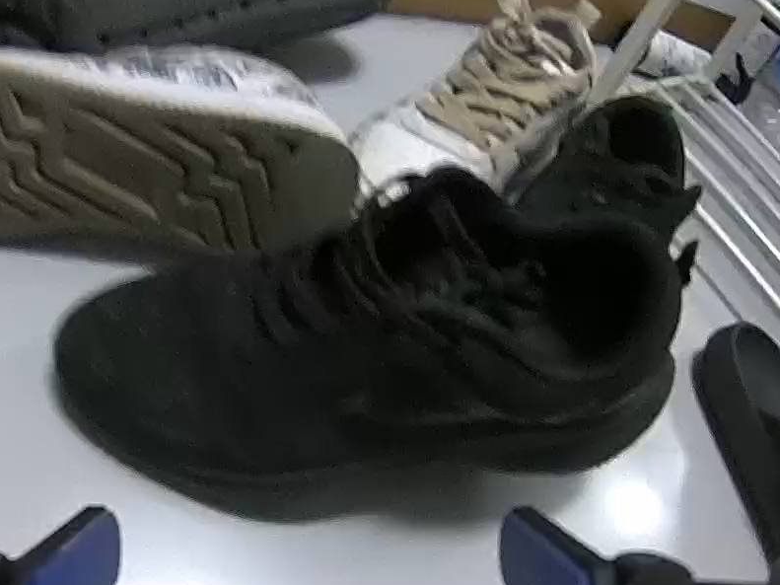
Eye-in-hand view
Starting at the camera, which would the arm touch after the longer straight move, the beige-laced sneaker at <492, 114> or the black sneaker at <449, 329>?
The beige-laced sneaker

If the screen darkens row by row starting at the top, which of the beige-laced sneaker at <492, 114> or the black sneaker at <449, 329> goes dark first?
The beige-laced sneaker

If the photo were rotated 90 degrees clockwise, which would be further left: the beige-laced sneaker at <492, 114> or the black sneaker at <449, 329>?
The black sneaker

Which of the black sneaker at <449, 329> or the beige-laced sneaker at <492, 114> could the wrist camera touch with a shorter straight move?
The black sneaker

